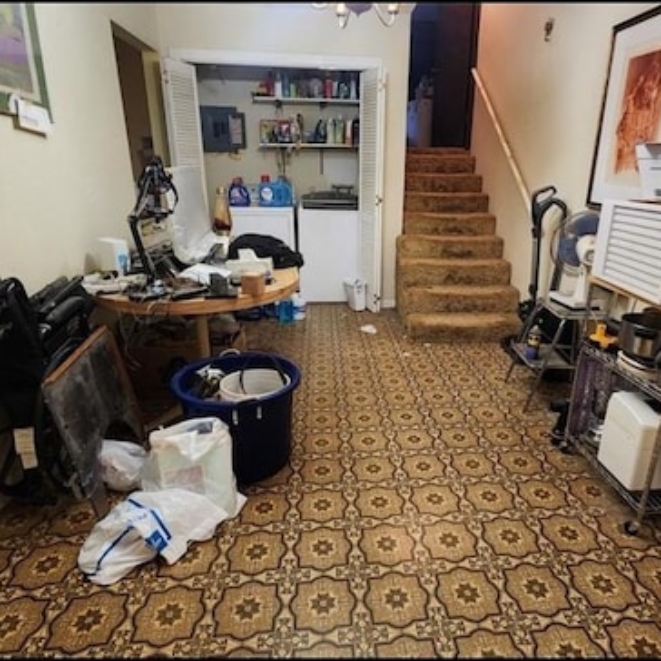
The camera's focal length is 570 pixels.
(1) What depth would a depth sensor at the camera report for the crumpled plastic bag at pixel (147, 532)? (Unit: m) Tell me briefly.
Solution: 1.43 meters or so.
